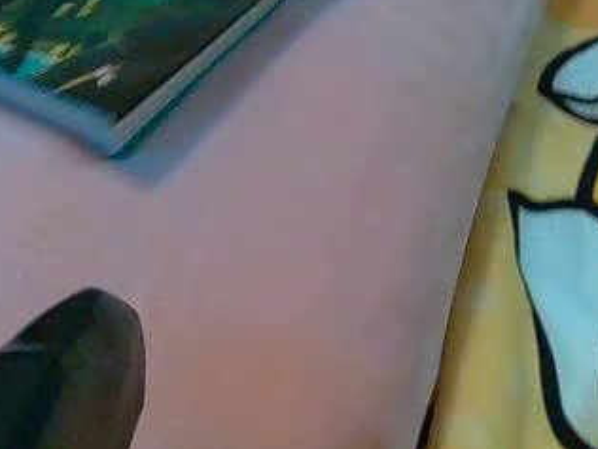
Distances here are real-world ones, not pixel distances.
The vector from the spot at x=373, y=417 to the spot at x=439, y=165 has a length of 2.7 inches.
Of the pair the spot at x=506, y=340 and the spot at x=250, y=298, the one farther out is the spot at x=506, y=340.
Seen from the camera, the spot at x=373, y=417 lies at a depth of 5.9 inches.
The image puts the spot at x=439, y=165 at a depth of 7.4 inches.
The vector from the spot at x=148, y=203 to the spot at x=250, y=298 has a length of 1.1 inches.
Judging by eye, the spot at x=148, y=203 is 6.0 inches from the camera.
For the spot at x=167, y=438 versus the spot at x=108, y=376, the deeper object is the spot at x=167, y=438.
